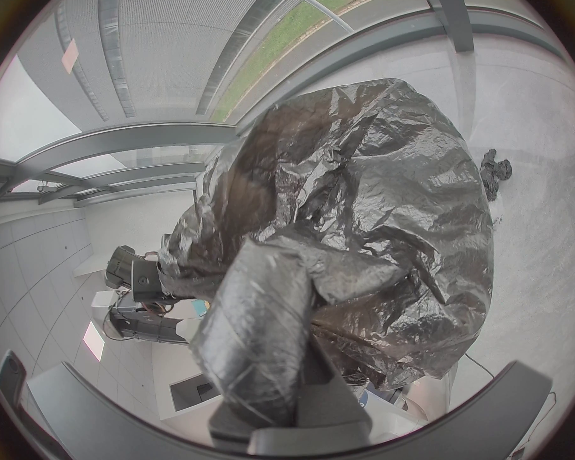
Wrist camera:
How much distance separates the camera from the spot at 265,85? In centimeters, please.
69.1
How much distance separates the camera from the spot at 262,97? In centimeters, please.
80.9
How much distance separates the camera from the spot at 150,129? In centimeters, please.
84.3
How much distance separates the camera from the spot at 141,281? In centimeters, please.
14.1
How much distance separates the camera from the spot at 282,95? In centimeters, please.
69.3
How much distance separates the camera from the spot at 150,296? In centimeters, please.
14.7
